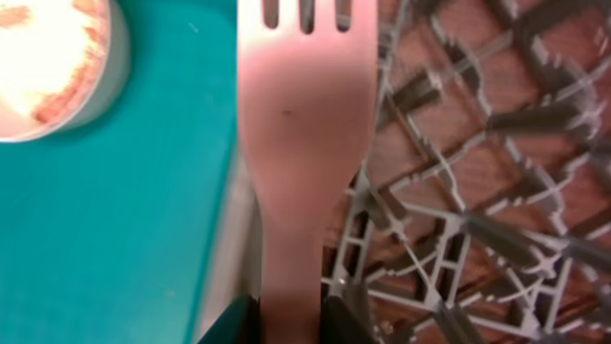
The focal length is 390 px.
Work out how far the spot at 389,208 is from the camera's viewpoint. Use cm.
22.2 centimetres
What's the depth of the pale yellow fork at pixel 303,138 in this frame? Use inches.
3.4 inches
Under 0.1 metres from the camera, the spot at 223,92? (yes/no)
no
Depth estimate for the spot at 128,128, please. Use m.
0.242 metres
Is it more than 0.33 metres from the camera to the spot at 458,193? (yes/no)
no
